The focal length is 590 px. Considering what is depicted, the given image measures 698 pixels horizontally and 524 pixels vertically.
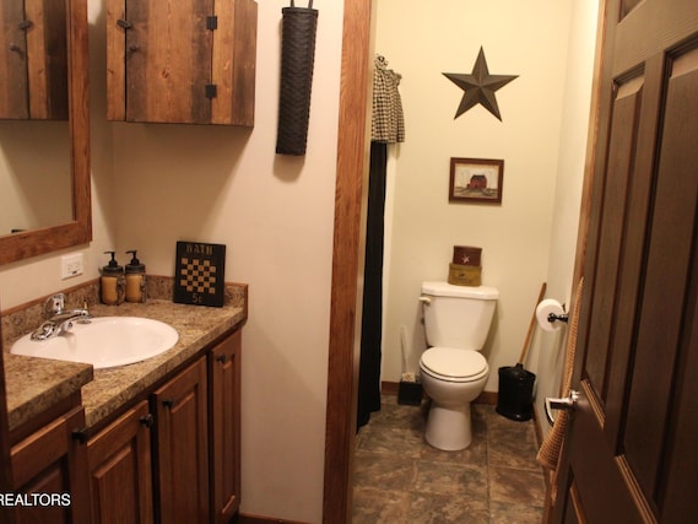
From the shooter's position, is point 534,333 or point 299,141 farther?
point 534,333

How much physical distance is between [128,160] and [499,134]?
6.97 ft

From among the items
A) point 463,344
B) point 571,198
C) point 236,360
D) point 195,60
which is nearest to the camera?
point 195,60

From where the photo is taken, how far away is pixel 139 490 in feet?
5.28

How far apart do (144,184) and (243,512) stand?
4.47ft

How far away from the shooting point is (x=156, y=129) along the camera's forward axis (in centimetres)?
218

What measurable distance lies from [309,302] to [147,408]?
0.75 m

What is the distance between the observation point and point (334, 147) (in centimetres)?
206

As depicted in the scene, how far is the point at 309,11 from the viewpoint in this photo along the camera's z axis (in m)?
1.96

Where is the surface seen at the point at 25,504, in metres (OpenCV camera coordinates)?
(-0.64, 0.48, 1.15)

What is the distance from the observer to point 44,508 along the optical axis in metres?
1.21

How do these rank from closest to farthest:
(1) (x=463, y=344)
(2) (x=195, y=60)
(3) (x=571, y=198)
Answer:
(2) (x=195, y=60) → (3) (x=571, y=198) → (1) (x=463, y=344)

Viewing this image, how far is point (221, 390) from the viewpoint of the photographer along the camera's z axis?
210 cm

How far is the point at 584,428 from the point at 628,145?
1.93ft

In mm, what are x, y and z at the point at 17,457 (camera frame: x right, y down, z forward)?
(-633, 372, 1122)

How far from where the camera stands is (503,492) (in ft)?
9.08

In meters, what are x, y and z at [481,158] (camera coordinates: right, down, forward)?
(0.78, -0.61, 3.46)

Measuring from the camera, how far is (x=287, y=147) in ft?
6.71

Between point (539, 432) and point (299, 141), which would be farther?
point (539, 432)

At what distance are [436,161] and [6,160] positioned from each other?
7.80 feet

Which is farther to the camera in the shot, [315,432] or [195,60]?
[315,432]

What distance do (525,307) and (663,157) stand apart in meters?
2.77

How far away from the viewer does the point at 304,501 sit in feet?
7.61
